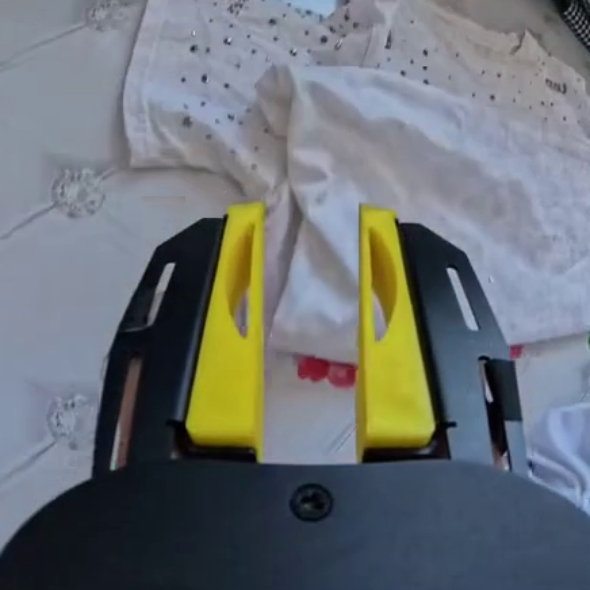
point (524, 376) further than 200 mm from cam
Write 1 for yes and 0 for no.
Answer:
1
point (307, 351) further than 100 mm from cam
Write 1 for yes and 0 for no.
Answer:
1
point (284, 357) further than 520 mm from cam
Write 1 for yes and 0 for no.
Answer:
0
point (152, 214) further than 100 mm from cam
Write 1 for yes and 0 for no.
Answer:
1
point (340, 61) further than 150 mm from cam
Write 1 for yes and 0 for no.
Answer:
1
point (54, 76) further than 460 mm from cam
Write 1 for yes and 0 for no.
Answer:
0
